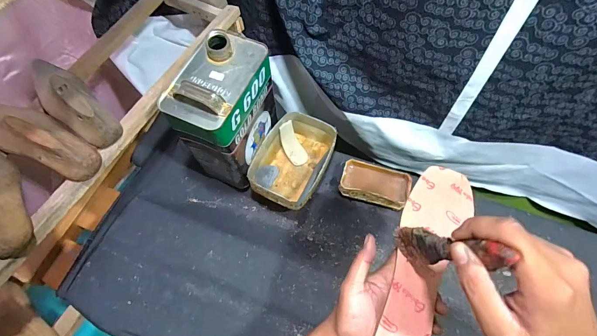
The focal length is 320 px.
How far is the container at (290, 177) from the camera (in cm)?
62.7
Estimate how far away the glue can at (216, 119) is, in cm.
56.7
